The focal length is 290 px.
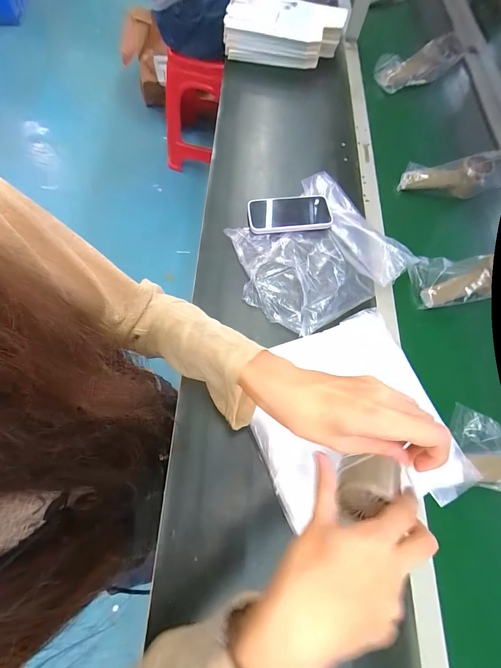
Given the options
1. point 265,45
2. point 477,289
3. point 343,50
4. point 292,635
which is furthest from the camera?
point 343,50

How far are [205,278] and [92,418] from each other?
362 millimetres

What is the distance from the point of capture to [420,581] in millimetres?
375

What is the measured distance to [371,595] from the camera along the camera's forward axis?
0.20 m

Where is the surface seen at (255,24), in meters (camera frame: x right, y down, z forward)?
(0.012, -0.712, 0.674)

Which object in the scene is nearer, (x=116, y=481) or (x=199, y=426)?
(x=116, y=481)

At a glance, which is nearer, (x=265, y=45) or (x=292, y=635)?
(x=292, y=635)

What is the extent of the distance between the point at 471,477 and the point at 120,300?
473mm

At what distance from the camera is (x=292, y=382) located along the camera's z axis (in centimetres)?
24.6

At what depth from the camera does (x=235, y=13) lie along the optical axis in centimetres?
64.3

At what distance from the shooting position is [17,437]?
17.9cm

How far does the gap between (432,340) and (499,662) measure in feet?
3.48

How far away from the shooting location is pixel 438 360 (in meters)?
0.47

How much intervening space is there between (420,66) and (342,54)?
194 millimetres

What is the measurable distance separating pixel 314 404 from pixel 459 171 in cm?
57.7

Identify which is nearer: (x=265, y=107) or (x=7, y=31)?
(x=265, y=107)

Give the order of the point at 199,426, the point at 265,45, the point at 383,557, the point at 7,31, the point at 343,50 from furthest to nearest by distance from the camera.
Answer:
1. the point at 7,31
2. the point at 343,50
3. the point at 265,45
4. the point at 199,426
5. the point at 383,557

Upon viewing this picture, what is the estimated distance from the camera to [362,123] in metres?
0.62

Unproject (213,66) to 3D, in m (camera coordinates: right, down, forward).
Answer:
(-0.139, -1.021, 1.117)

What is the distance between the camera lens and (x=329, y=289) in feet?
1.52

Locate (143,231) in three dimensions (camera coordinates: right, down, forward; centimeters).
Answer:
(-66.9, -64.1, 183.3)

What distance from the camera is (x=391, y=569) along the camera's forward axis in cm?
20.5

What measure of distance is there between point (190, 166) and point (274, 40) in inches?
36.67
